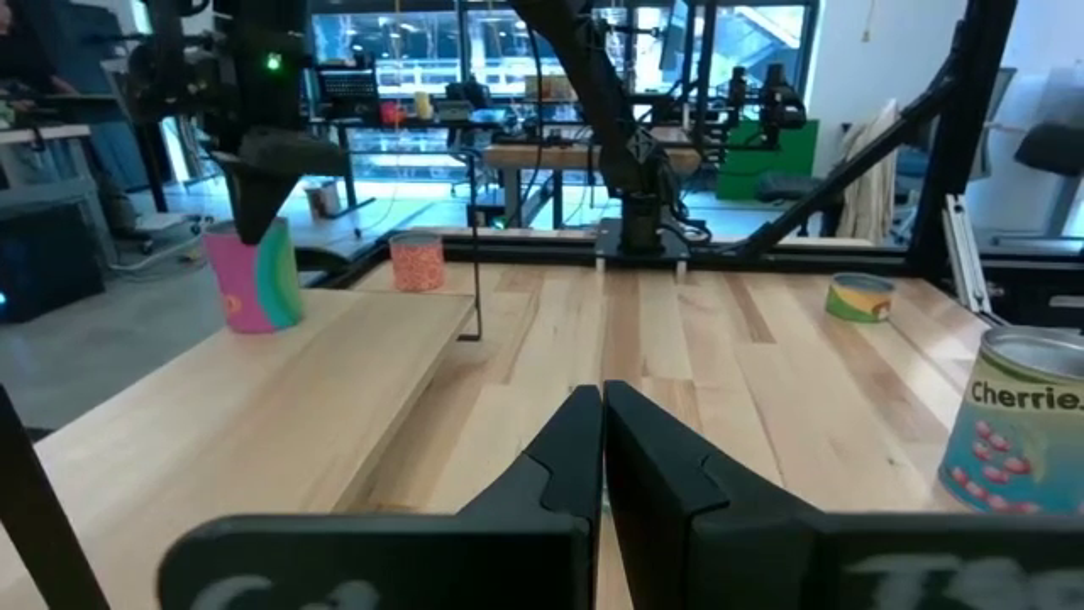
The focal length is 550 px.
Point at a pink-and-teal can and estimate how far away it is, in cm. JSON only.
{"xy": [254, 280], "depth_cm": 43.5}
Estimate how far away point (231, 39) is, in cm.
34.4
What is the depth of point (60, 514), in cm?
13.1
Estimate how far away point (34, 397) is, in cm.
179.8
